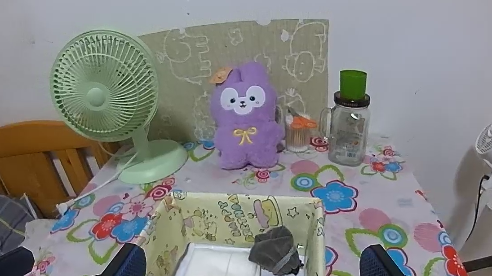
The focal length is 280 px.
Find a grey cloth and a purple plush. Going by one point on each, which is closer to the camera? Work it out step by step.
Grey cloth: pixel (272, 250), depth ≈ 31.1 cm
Purple plush: pixel (248, 135), depth ≈ 54.0 cm
Compare the depths: 31.1 < 54.0
Closer to the camera: grey cloth
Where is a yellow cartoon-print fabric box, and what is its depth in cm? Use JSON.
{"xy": [198, 218], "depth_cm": 35.8}
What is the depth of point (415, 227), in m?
0.38
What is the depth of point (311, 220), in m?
0.33
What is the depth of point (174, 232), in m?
0.35
